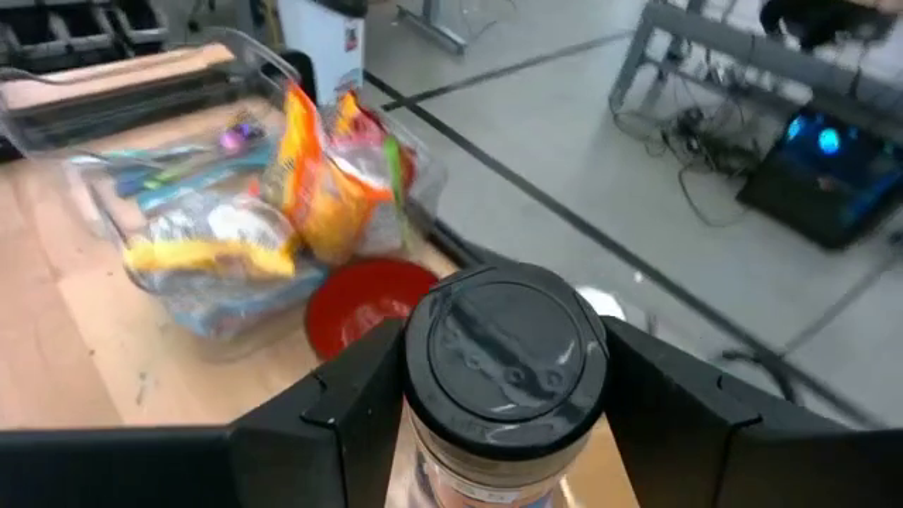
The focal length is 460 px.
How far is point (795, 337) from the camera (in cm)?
157.1
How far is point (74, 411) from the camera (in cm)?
32.7
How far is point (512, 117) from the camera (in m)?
2.340
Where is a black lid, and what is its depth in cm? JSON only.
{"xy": [505, 353], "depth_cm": 8.9}
